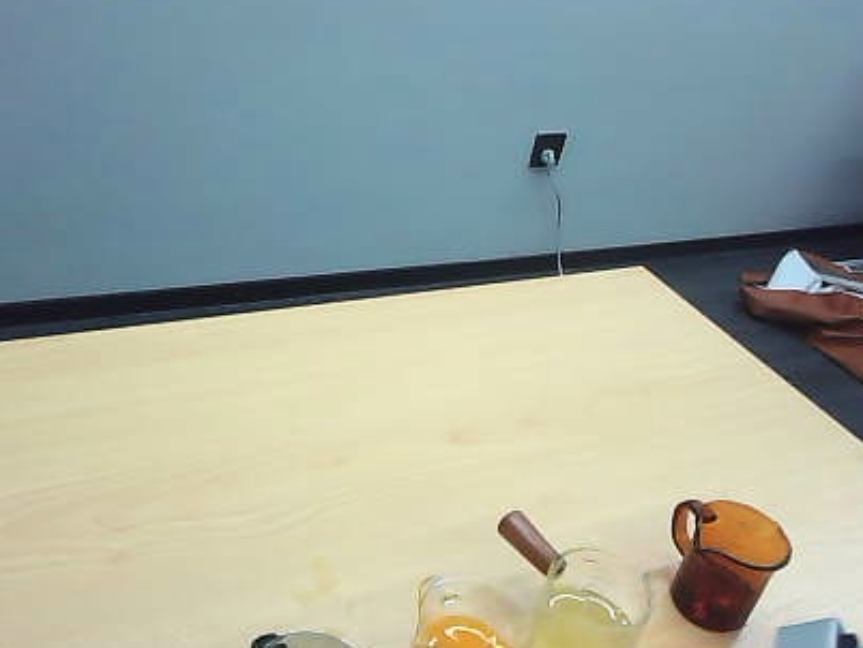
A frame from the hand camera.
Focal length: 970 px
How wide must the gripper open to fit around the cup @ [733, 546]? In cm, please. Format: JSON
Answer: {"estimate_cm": 5.9}
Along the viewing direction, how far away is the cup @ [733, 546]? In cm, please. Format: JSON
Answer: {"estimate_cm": 60.6}
